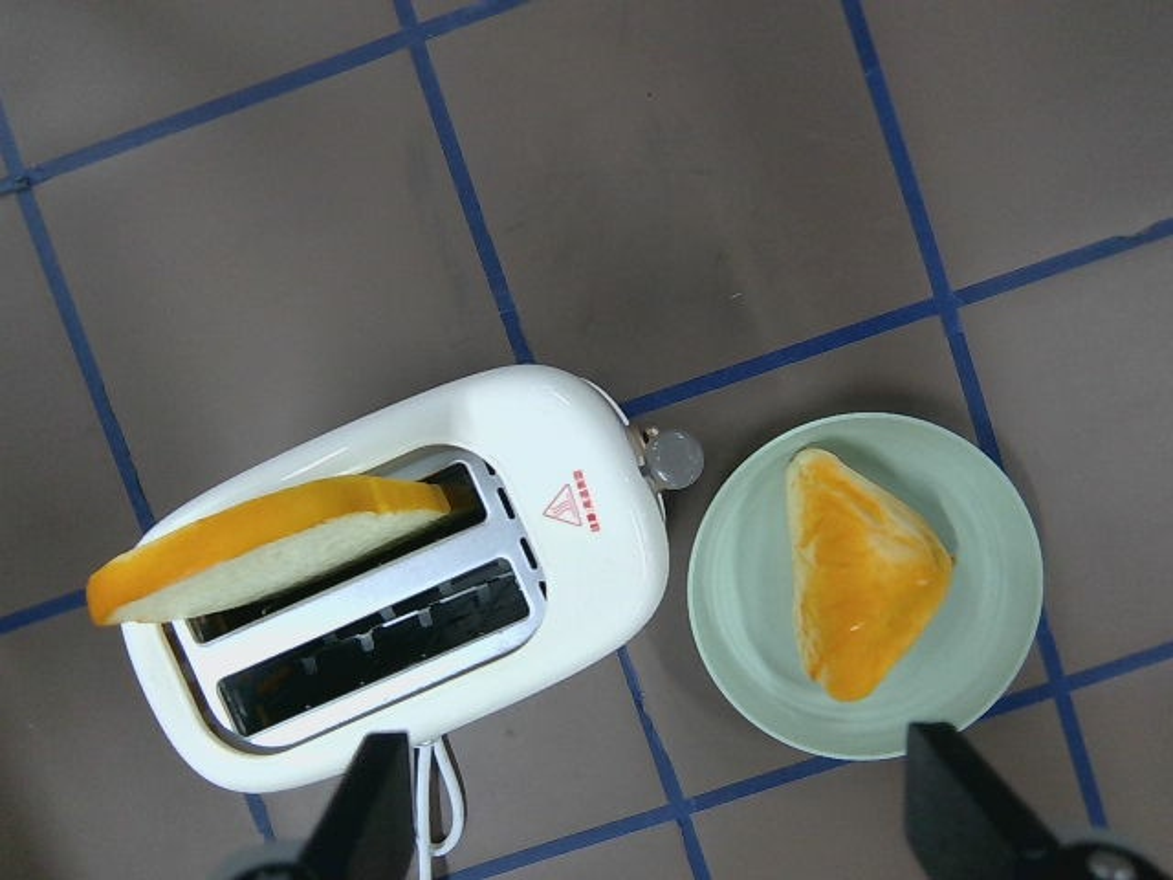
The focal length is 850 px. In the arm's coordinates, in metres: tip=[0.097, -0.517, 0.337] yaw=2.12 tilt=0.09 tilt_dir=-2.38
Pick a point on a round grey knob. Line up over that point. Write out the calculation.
Round grey knob: at (673, 457)
Going straight down, the gripper lands at: (630, 576)
Offset right in the picture ~ 0.018 m
Offset up in the picture ~ 0.045 m
Picture right, in the arm's axes = (cos(yaw), sin(yaw)) = (cos(2.12), sin(2.12)) = (-0.522, 0.853)
Picture up, in the arm's axes = (-sin(yaw), cos(yaw)) = (-0.853, -0.522)
Move = offset right * picture right + offset up * picture up = 0.018 * (-0.522, 0.853) + 0.045 * (-0.853, -0.522) = (-0.048, -0.008) m
New position = tip + move = (0.097, -0.517) + (-0.048, -0.008) = (0.049, -0.525) m
Distance to move = sqrt((-0.048)**2 + (-0.008)**2) = 0.049 m
Already lined up (within 0.02 m)? 0.049 >= 0.02, so no
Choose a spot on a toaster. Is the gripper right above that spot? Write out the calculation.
Toaster: at (416, 640)
Going straight down, the gripper lands at: (630, 576)
Offset right in the picture ~ -0.096 m
Offset up in the picture ~ -0.036 m
Picture right, in the arm's axes = (cos(yaw), sin(yaw)) = (cos(2.12), sin(2.12)) = (-0.522, 0.853)
Picture up, in the arm's axes = (-sin(yaw), cos(yaw)) = (-0.853, -0.522)
Move = offset right * picture right + offset up * picture up = -0.096 * (-0.522, 0.853) + (-0.036) * (-0.853, -0.522) = (0.081, -0.063) m
New position = tip + move = (0.097, -0.517) + (0.081, -0.063) = (0.178, -0.580) m
Distance to move = sqrt(0.081**2 + (-0.063)**2) = 0.103 m
Lined up (within 0.02 m)? 0.103 >= 0.02, so no
